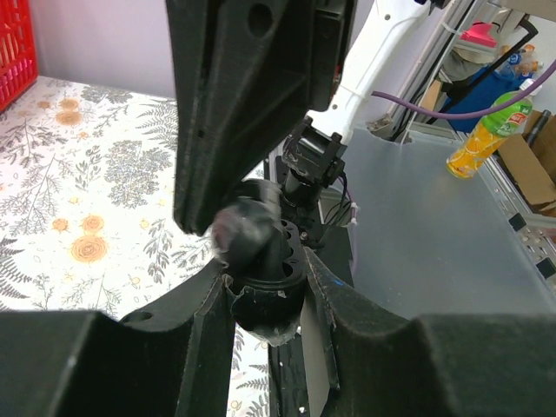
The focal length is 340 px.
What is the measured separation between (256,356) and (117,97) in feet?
1.78

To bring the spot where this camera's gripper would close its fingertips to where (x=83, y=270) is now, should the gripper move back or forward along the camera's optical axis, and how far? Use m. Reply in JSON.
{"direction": "forward", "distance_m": 0.267}

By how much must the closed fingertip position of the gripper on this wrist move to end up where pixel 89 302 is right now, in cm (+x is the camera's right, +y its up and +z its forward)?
(-21.0, -8.8, 24.3)

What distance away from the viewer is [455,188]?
72.4 cm

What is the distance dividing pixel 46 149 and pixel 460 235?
28.44 inches

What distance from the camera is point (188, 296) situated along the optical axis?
0.293ft

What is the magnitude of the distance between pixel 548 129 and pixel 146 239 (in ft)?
7.45

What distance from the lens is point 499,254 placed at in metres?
0.62

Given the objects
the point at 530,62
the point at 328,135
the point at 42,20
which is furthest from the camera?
the point at 530,62

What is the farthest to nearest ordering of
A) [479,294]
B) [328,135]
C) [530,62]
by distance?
1. [530,62]
2. [479,294]
3. [328,135]

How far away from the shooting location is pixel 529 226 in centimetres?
67.3

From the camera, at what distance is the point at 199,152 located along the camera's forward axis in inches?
4.84

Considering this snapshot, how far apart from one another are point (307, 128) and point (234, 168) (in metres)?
0.35

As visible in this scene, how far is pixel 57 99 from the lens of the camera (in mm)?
608

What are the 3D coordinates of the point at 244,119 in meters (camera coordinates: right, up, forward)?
(-0.010, 0.035, 0.129)

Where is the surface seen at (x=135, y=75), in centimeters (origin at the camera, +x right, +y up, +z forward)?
(-27.6, 27.9, 69.1)

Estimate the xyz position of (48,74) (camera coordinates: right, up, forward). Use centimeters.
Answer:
(-45.1, 27.8, 68.0)

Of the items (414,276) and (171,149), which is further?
(171,149)

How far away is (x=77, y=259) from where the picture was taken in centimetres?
42.4

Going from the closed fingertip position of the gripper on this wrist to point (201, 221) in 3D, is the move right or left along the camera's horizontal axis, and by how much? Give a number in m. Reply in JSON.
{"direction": "left", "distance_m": 0.025}

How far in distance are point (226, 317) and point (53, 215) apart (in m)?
0.47

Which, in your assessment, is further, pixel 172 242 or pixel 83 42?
pixel 83 42

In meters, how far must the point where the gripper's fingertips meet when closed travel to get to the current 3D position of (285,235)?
0.03

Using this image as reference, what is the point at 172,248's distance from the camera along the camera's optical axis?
0.47 meters

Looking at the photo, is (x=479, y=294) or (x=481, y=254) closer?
(x=479, y=294)

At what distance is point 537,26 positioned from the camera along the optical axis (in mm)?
1957

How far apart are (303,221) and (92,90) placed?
47.6 centimetres
